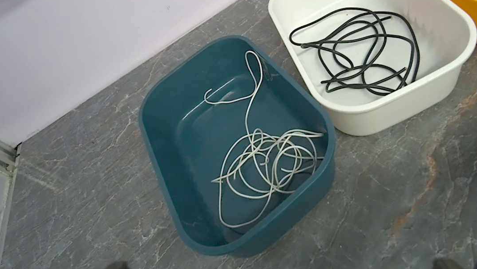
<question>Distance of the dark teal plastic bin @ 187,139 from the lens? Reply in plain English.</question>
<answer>That's 15.9 in.</answer>
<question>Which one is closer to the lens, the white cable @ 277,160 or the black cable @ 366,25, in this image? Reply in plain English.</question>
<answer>The nearer one is the white cable.</answer>
